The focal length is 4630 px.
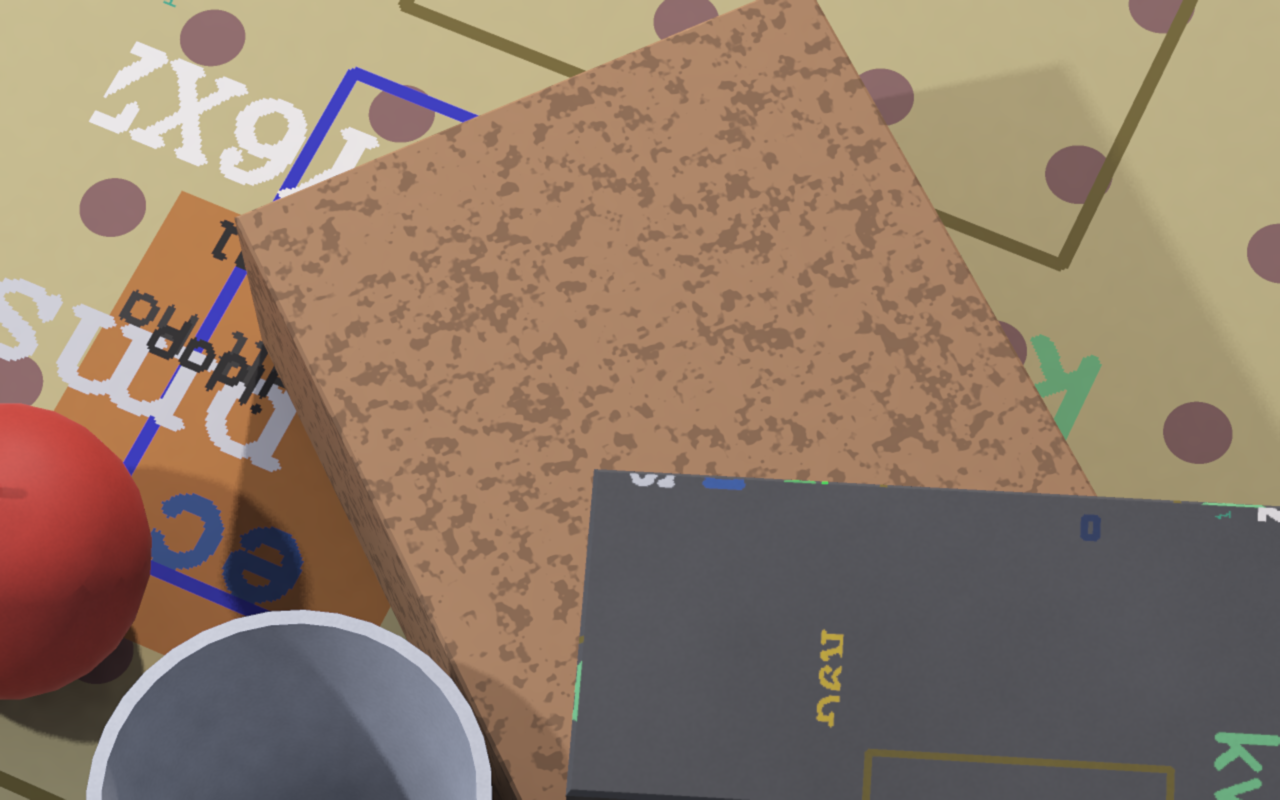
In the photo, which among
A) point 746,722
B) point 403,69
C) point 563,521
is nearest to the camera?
point 746,722

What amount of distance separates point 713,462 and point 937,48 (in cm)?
15.9

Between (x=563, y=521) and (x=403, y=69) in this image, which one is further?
(x=403, y=69)

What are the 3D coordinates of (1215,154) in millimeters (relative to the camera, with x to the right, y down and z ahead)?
(134, -57, 1080)

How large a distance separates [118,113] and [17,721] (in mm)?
155

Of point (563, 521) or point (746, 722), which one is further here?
point (563, 521)

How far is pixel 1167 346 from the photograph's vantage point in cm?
105.8

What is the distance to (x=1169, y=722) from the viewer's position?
0.72 m

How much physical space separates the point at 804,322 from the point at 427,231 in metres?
0.09

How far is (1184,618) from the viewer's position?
0.72 meters

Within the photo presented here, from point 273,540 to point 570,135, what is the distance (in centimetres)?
11.5

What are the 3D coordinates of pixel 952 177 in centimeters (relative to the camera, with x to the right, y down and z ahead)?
(7.3, -5.2, 107.9)

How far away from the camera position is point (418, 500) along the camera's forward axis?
97.9 centimetres

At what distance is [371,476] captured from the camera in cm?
98.2

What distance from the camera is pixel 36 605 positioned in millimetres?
983

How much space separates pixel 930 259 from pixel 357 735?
161 millimetres

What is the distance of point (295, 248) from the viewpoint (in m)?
1.01

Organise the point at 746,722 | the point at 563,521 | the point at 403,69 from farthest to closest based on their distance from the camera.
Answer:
1. the point at 403,69
2. the point at 563,521
3. the point at 746,722

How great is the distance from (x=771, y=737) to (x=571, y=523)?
263 mm

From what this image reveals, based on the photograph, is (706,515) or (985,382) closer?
(706,515)

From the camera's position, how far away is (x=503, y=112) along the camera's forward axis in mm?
1020

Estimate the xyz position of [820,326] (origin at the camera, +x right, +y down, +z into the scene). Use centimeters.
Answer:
(3.9, -1.6, 99.5)

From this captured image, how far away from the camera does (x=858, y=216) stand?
100.6cm
